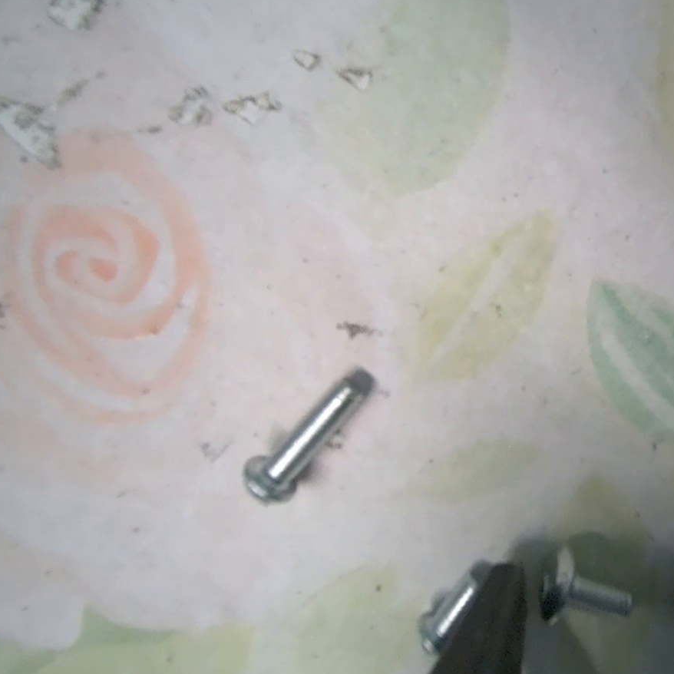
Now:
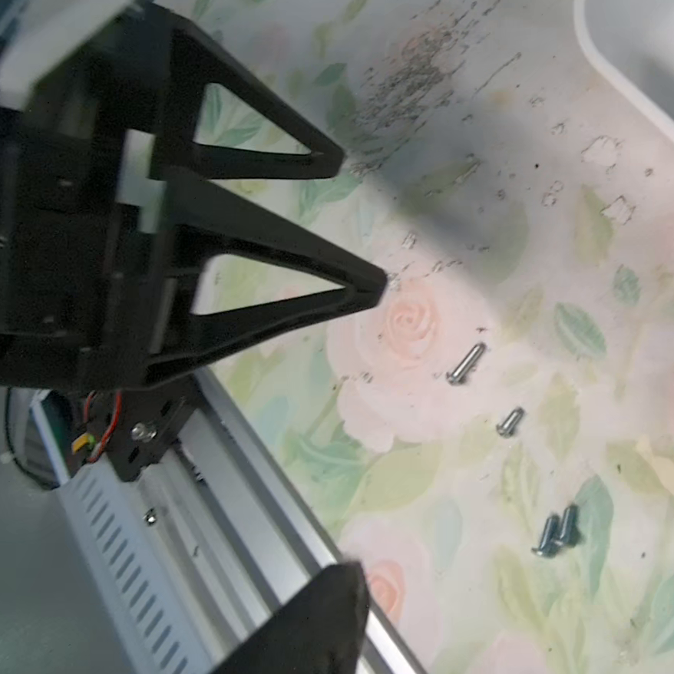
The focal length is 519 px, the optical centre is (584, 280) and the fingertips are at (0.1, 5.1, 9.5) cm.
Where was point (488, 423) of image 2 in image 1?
[387, 596]
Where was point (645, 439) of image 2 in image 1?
out of view
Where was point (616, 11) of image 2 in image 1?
out of view
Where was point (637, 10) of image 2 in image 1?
out of view
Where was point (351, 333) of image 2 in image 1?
out of view
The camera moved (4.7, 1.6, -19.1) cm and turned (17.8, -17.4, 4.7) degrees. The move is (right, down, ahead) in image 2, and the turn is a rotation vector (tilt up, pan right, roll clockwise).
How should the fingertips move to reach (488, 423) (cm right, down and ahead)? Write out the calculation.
In image 1: (387, 596)
Lens distortion: small
With the camera's turn undone = (387, 596) rotated by (-17.8, 17.4, -4.7) degrees = (562, 856)
Parallax in y = 856 - 423 = 433 px
Pixels from centre = 856 - 280 = 576 px
Depth = (focal length × move down - pixels from centre × move ahead) / parallax = (519 × 1.6 - 576 × (-19.1)) / 433 = (830.4 - (-11001.6)) / 433 = 11832 / 433 = 27.3 cm
Right of the camera ≈ -5.1 cm
Down from the camera ≈ 7.0 cm
From the fingertips = (right, down, depth) - fingertips = (-5.1, 7.0, 27.3) - (0.1, 5.1, 9.5) = (-5.2, 1.9, 17.8) cm
Between the fingers? no
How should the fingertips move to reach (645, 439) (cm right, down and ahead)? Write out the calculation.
In image 1: out of view, so can't triangulate
Depth ≈ 24.7 cm
Right of the camera ≈ 2.9 cm
Down from the camera ≈ 7.0 cm
From the fingertips = (right, down, depth) - fingertips = (2.9, 7.0, 24.7) - (0.1, 5.1, 9.5) = (2.8, 1.9, 15.2) cm
Between the fingers? no
